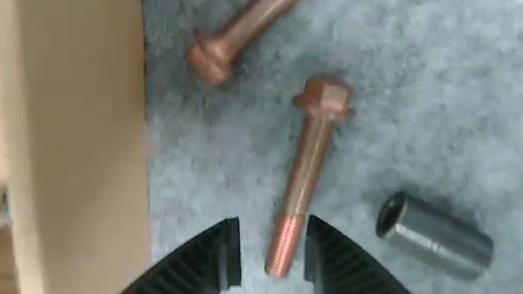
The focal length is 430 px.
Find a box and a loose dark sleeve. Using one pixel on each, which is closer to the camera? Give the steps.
Box: at (78, 119), depth ≈ 11.3 cm
Loose dark sleeve: at (433, 235), depth ≈ 14.2 cm
Compare the depths: 11.3 < 14.2
Closer: box
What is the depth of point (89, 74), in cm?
11.6
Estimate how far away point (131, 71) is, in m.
0.14
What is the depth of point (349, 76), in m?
0.15
